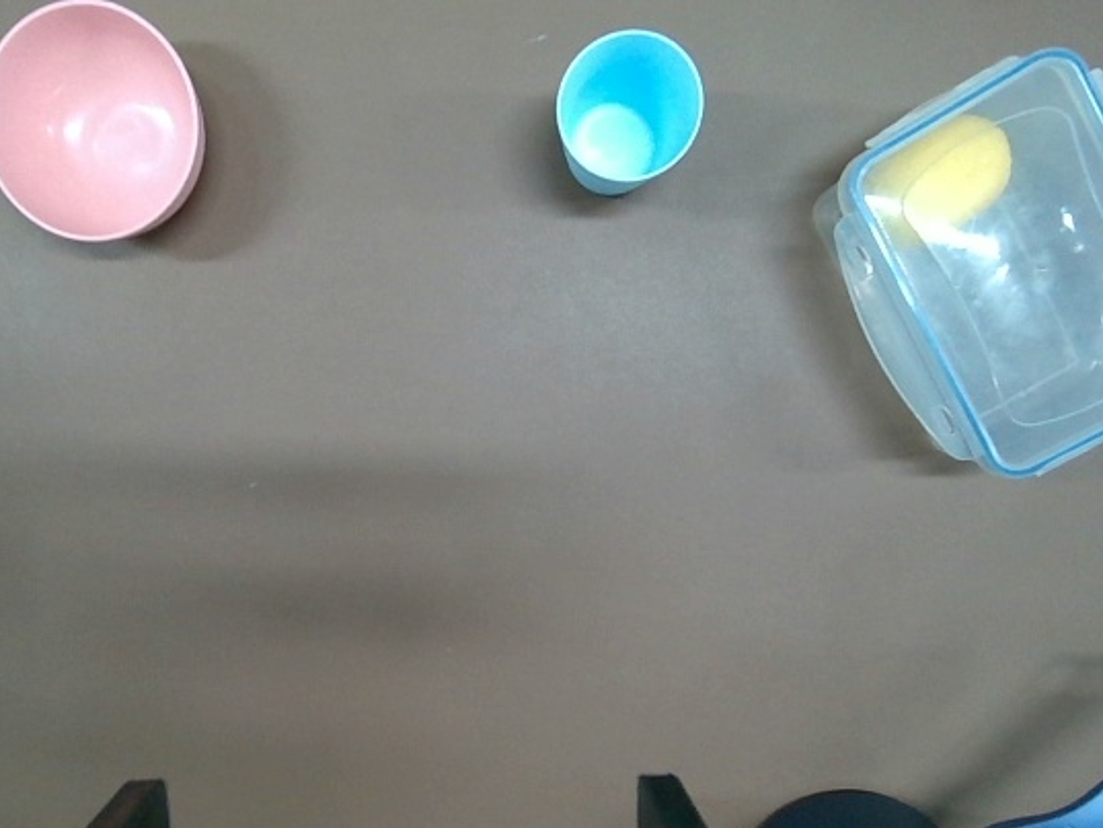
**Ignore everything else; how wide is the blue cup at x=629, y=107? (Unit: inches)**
Probably around 3 inches.

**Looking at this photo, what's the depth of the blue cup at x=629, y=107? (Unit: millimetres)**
483 millimetres from the camera.

